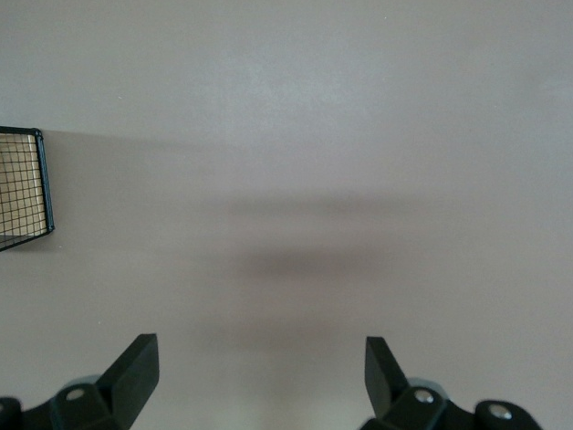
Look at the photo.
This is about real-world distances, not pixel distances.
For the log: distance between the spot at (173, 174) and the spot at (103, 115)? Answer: ~0.131 m
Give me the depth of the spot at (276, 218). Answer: ~0.536 m
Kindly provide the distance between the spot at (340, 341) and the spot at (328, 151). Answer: ~0.306 m
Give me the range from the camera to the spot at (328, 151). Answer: ~0.517 m
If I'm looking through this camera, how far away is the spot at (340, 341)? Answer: ~0.572 m
